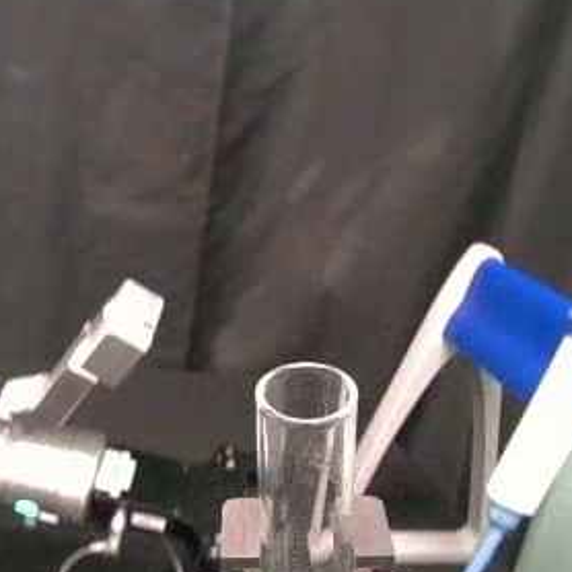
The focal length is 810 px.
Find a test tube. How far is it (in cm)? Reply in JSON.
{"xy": [305, 398], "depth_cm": 16.2}
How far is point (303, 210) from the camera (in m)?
0.93
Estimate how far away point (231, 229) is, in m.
0.92
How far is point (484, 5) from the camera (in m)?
0.88
